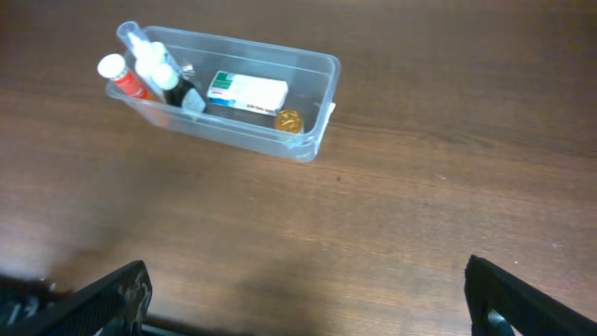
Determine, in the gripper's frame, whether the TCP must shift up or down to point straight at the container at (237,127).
down
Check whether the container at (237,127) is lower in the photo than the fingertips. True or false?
false
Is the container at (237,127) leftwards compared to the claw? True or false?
true
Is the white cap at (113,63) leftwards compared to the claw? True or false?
true
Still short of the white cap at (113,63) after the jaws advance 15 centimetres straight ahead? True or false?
true
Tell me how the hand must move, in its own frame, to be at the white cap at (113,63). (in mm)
left by 242 millimetres; up by 31 millimetres; forward by 341 millimetres
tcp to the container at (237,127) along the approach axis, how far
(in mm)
around 312 millimetres
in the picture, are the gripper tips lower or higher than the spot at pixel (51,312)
higher
